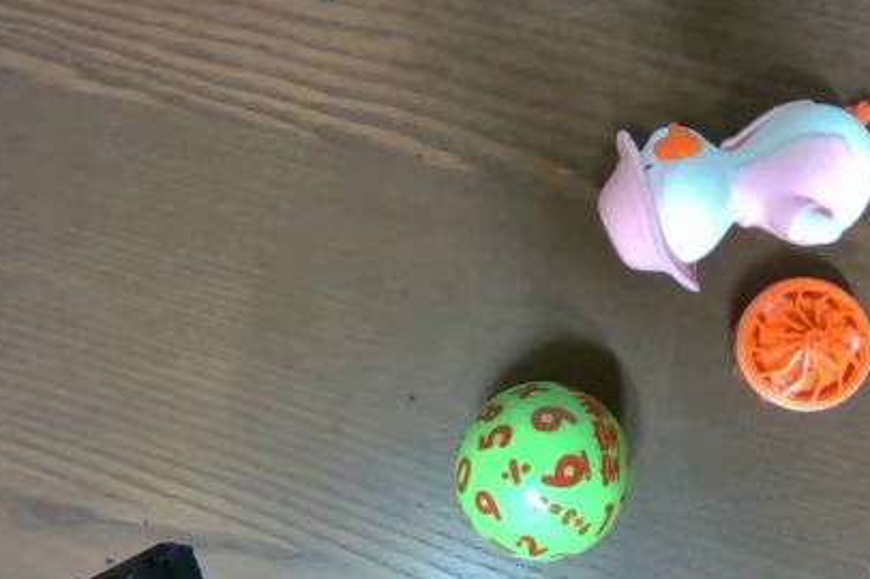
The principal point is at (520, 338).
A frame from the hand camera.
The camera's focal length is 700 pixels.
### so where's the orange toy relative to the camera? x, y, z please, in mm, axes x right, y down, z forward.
(110, -1, 269)

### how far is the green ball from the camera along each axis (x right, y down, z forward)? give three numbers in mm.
(7, 43, 235)

